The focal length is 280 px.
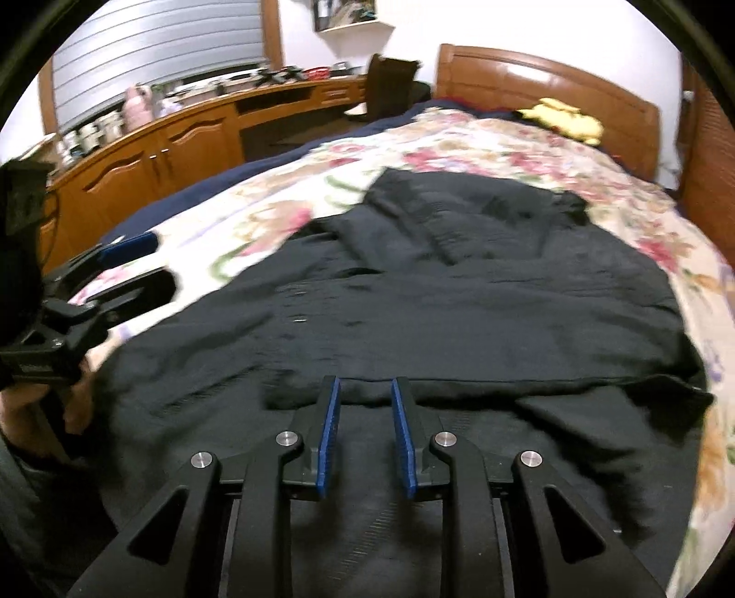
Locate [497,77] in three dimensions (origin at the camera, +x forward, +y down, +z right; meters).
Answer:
(1.152, -1.354, 0.775)

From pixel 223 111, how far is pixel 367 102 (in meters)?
0.648

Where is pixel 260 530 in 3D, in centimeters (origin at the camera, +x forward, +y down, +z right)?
(4.2, 4.5, -2.1)

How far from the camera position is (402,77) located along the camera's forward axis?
1.080 meters

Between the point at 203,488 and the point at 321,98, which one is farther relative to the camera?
the point at 321,98

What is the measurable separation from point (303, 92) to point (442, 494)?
1.687 m

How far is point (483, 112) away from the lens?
131.3cm

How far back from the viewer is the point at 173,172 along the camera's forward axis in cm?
84.5

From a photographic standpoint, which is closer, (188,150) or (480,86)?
(188,150)

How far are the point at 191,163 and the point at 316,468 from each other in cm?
124.3

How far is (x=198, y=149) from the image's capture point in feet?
2.915

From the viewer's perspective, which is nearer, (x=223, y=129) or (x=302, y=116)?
(x=223, y=129)

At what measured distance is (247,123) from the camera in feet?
3.350

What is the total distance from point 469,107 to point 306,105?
0.962m

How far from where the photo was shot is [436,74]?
1353 mm

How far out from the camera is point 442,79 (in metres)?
1.340

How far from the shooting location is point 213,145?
0.937 metres

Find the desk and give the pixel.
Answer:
(137,134)
